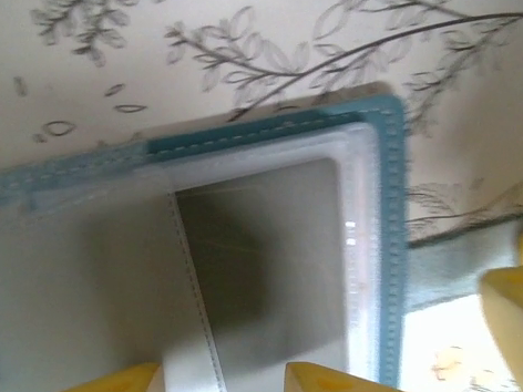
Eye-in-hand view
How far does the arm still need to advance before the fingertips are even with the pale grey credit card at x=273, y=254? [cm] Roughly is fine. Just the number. 2
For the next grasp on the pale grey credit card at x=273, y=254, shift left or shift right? right
